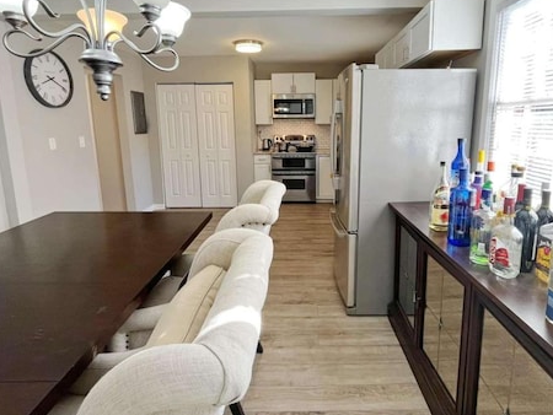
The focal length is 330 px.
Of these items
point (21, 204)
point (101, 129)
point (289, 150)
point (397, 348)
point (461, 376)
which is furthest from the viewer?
point (289, 150)

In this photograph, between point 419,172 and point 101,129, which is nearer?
point 419,172

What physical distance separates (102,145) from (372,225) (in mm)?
4115

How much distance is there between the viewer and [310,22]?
3.14 metres

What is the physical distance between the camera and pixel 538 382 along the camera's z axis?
90cm

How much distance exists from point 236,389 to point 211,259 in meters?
0.60

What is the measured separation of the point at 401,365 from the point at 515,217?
1173 mm

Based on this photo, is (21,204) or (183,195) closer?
(21,204)

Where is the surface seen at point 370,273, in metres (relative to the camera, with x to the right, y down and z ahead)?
(0.68, 0.45, 2.32)

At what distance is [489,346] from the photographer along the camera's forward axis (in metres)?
1.13

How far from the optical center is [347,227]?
7.48 ft

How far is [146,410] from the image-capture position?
54 centimetres

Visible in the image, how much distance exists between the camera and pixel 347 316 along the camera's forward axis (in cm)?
239

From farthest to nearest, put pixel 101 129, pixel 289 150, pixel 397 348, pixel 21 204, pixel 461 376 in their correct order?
1. pixel 289 150
2. pixel 101 129
3. pixel 21 204
4. pixel 397 348
5. pixel 461 376

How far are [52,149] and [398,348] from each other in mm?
3580

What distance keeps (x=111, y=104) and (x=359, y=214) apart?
4001mm

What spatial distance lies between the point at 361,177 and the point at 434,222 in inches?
24.5

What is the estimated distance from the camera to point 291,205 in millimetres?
5431

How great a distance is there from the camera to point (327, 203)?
5518 mm

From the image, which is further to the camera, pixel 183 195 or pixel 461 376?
pixel 183 195

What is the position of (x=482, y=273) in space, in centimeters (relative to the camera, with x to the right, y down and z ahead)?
(75, 23, 116)

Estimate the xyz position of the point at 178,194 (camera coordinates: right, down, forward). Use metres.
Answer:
(-1.57, -0.25, 5.49)

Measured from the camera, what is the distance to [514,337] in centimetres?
96
